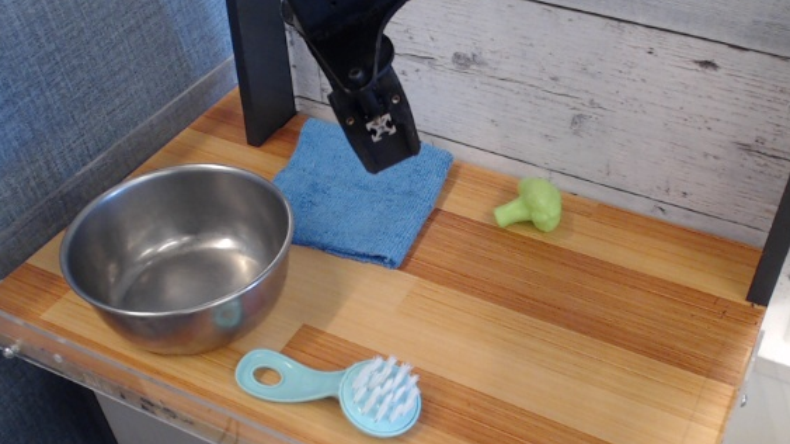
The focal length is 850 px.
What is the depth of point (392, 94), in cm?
33.5
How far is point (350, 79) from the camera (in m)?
0.316
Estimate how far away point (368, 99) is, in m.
0.325
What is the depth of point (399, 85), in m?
0.334
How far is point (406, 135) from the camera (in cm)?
36.6
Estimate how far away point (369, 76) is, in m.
0.315
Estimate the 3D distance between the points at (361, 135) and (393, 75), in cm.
2.8
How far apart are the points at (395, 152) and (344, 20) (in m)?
0.061
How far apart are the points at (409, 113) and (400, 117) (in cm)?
0.4
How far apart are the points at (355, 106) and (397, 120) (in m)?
0.020
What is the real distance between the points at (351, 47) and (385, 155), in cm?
5.6
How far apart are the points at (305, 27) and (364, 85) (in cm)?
4.0
